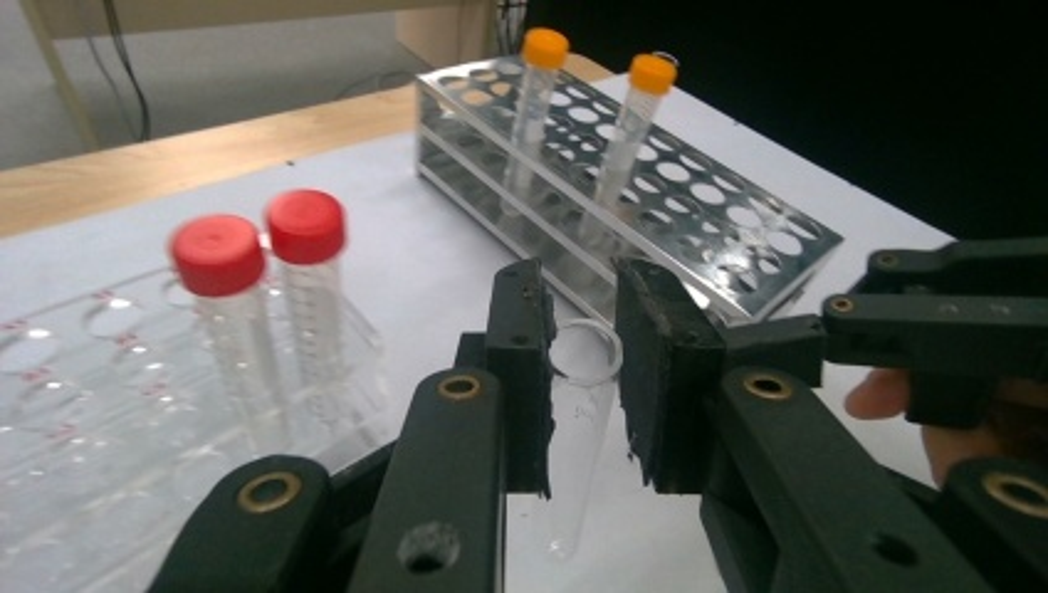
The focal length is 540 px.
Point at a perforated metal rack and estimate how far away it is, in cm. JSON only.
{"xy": [693, 218], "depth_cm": 26.7}
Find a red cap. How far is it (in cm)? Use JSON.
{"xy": [216, 250], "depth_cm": 12.9}
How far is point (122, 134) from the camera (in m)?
1.47
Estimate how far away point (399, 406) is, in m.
0.25
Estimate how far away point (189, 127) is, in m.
1.58
